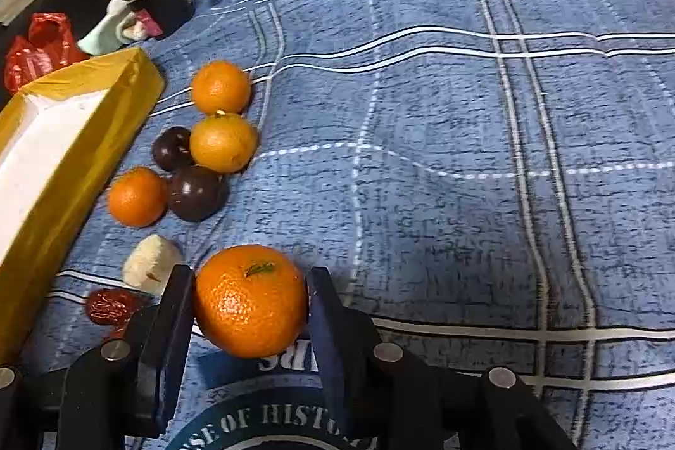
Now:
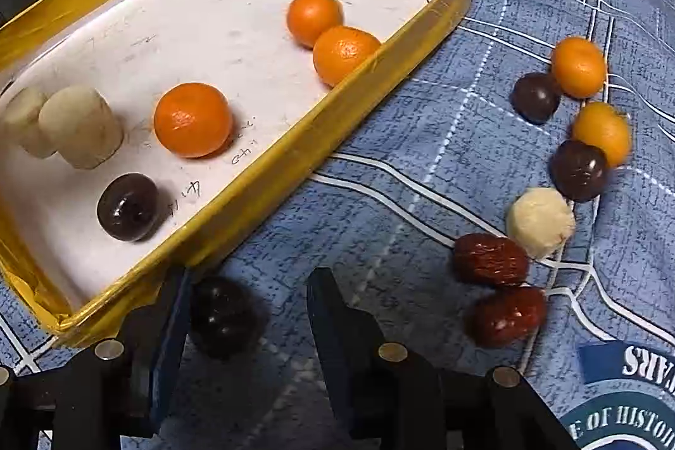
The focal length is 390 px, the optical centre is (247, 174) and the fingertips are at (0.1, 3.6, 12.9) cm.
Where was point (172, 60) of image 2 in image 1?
out of view
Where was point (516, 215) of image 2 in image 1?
[126, 270]
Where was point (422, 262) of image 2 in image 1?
[91, 327]
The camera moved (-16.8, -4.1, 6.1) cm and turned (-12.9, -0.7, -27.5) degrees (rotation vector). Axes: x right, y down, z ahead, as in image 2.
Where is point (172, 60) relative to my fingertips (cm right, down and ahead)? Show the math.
Match in image 1: out of view, so can't triangulate
Estimated depth ≈ 23.1 cm
Right of the camera ≈ -4.6 cm
Down from the camera ≈ -7.1 cm
From the fingertips = (right, down, depth) − fingertips = (-4.6, -7.1, 23.1) − (0.1, 3.6, 12.9) = (-4.7, -10.7, 10.2) cm
Is that point where the fingertips would close? no
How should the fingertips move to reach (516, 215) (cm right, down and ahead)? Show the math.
Match in image 1: (126, 270)
Lens distortion: too large to triangulate
Estimated depth ≈ 12.3 cm
Right of the camera ≈ 10.3 cm
Down from the camera ≈ 1.6 cm
From the fingertips = (right, down, depth) − fingertips = (10.3, 1.6, 12.3) − (0.1, 3.6, 12.9) = (10.2, -2.0, -0.6) cm
Is that point where the fingertips would close? no
